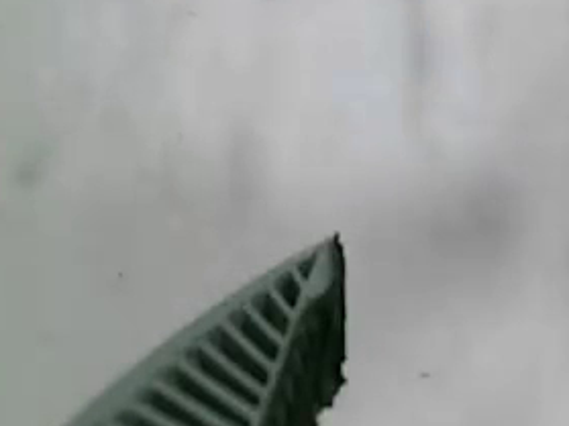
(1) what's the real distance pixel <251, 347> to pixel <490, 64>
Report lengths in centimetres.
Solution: About 7.8 centimetres.
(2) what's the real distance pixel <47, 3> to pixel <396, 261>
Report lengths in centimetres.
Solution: About 8.4 centimetres.
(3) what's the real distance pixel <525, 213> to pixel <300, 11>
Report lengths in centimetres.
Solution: About 5.5 centimetres.
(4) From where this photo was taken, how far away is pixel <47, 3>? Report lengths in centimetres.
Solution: About 18.2 centimetres.
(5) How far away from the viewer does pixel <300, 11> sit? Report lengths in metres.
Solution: About 0.168 metres.
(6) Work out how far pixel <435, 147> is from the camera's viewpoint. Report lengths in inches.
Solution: About 6.3 inches.
